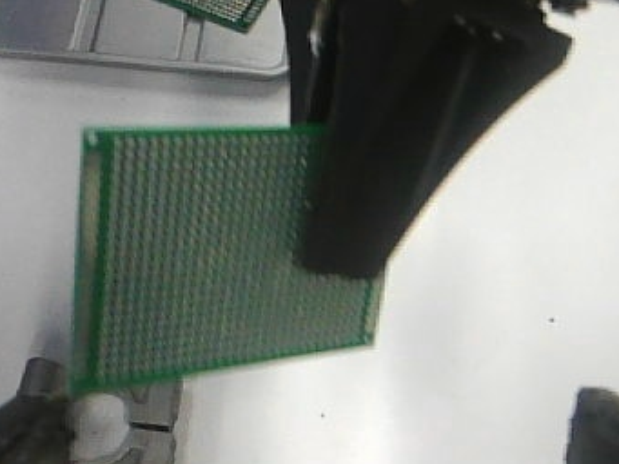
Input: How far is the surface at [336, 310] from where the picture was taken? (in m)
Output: Close to 0.219 m.
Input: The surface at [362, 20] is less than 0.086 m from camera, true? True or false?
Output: false
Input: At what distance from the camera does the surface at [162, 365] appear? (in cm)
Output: Approximately 20.4 cm.
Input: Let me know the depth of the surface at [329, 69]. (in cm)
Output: 20.5 cm or so.
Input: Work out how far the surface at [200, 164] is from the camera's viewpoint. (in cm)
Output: It's about 18.8 cm away.
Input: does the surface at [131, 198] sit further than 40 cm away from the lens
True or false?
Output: false
